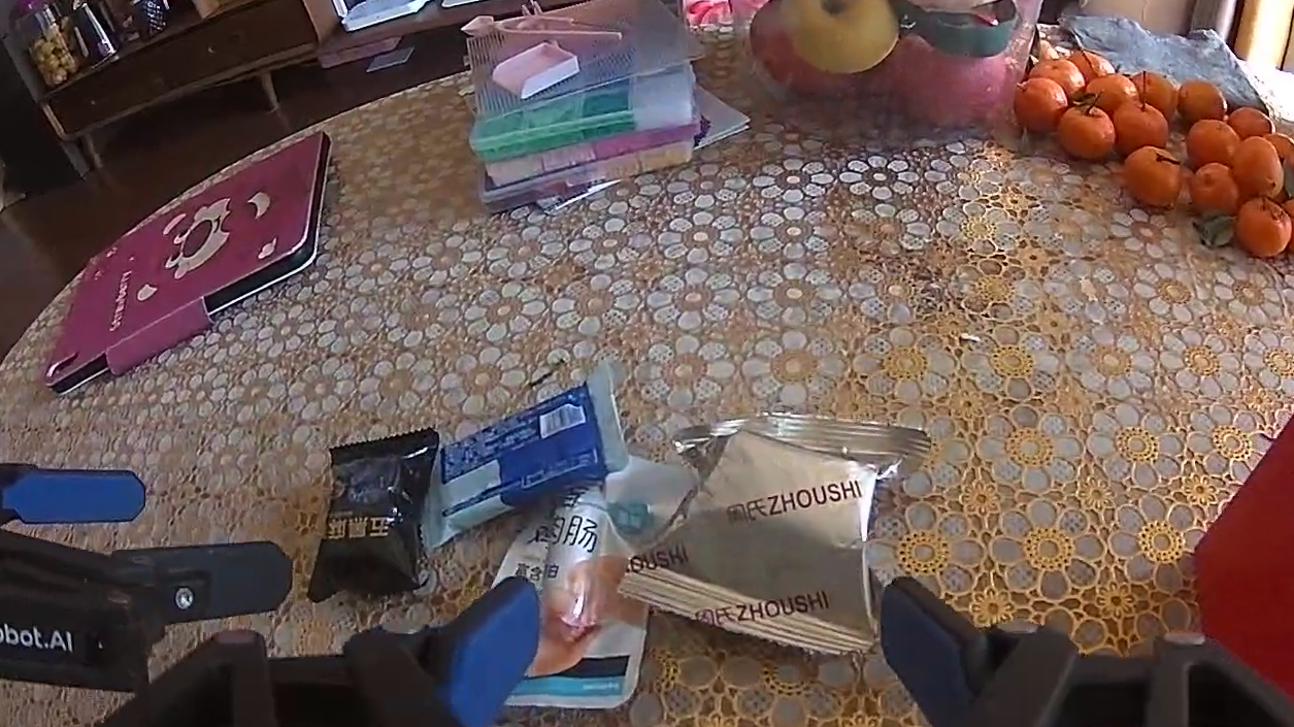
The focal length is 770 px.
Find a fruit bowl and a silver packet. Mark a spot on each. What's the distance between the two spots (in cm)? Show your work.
Fruit bowl: at (865, 27), depth ~ 37.2 cm
Silver packet: at (762, 557), depth ~ 25.1 cm
Gap across the image ~ 26.3 cm
Depth gap = 37.2 - 25.1 = 12.1 cm
Total distance = sqrt(gap across the image**2 + depth gap**2) = sqrt(26.3**2 + 12.1**2) = 28.9 cm
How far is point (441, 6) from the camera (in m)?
1.498
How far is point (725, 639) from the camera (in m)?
0.266
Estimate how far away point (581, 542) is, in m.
0.276
